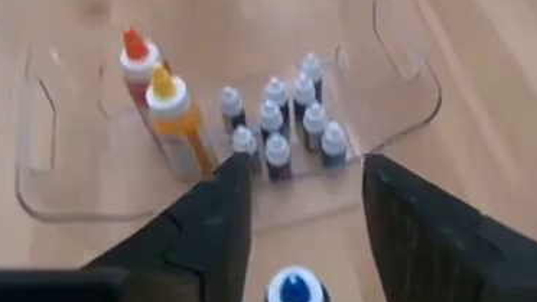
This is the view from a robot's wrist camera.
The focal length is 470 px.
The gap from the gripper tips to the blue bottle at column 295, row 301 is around 14 cm.
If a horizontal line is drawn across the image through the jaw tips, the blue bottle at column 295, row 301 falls below it.
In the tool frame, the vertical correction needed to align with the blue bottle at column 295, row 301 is 11 cm down.
